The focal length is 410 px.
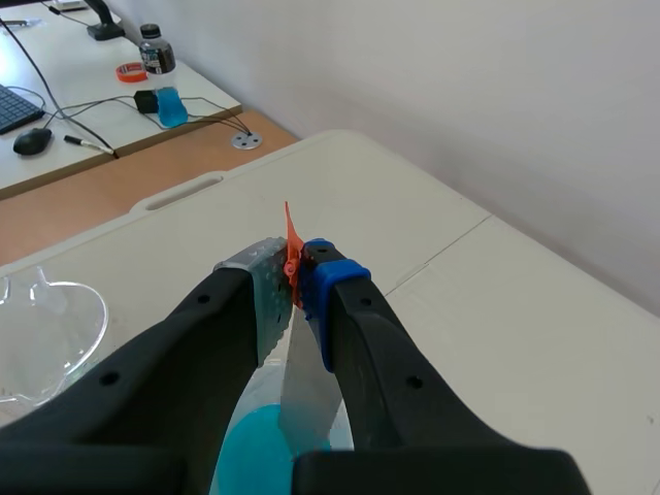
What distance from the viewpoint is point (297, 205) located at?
49.1 cm

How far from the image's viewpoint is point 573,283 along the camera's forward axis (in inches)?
16.64

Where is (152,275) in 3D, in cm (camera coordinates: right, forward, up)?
(-18.8, 41.0, -3.2)

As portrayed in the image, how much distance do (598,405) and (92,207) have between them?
865 mm

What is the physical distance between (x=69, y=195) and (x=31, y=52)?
754mm

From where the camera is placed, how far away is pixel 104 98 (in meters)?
1.053

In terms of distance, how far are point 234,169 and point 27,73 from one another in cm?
101.9

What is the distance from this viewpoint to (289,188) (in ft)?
1.678

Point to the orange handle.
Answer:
(291, 242)

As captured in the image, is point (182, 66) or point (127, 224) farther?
point (182, 66)

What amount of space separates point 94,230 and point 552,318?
1.608ft

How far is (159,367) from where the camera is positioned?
6.7 cm

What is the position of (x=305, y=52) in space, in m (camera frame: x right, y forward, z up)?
(-0.062, 0.812, 0.390)

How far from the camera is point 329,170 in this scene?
0.539 metres

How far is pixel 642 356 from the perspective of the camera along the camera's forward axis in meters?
0.368

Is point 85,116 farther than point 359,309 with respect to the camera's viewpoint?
Yes

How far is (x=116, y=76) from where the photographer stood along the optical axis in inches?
44.84

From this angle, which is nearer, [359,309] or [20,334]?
[359,309]
